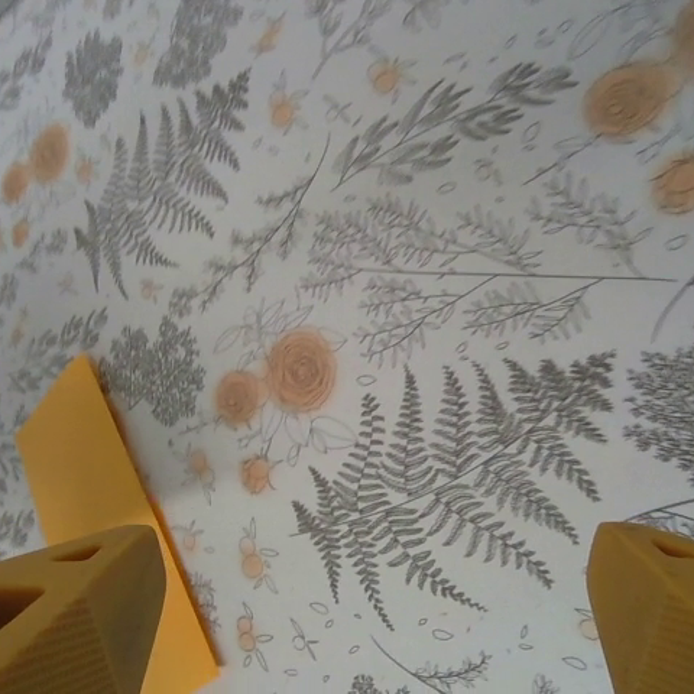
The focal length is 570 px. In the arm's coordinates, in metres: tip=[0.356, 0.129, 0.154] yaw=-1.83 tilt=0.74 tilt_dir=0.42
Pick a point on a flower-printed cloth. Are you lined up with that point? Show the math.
Flower-printed cloth: at (437, 288)
Where the gripper would land if it went straight down: (559, 464)
Gap right in the picture ≈ -0.048 m
Gap up in the picture ≈ 0.071 m
Picture right, in the arm's axes = (cos(yaw), sin(yaw)) = (cos(-1.83), sin(-1.83)) = (-0.256, -0.967)
Picture up, in the arm's axes = (-sin(yaw), cos(yaw)) = (0.967, -0.256)
Move = gap right × picture right + gap up × picture up = -0.048 × (-0.256, -0.967) + 0.071 × (0.967, -0.256) = (0.081, 0.028) m
New position = tip + move = (0.356, 0.129) + (0.081, 0.028) = (0.437, 0.157) m
Length of the move = √(0.081² + 0.028²) = 0.086 m
Lined up (within 0.02 m)? 0.086 ≥ 0.02, so no
